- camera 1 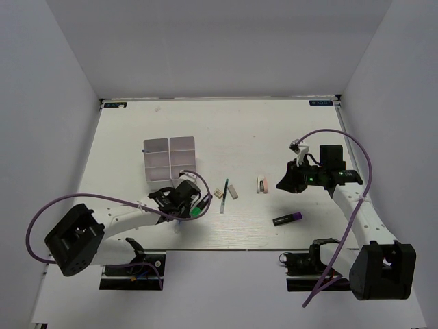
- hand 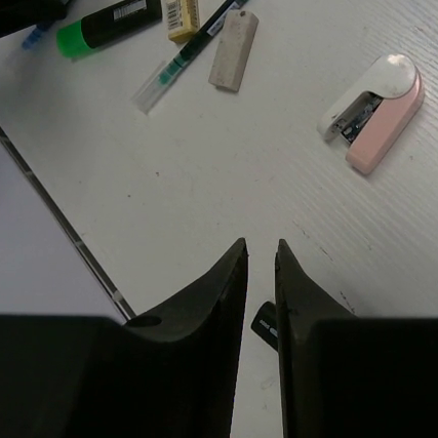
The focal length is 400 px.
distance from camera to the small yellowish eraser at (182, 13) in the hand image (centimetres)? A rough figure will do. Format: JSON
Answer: {"answer_cm": 30}
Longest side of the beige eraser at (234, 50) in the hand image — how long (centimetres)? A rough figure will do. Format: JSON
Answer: {"answer_cm": 6}
